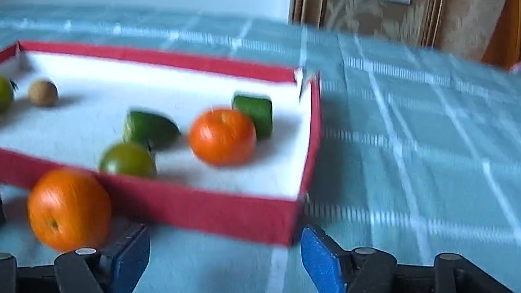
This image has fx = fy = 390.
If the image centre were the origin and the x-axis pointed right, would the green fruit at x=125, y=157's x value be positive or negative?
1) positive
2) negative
2
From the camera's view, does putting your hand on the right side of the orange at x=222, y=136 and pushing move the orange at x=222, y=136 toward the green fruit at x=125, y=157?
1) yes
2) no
1
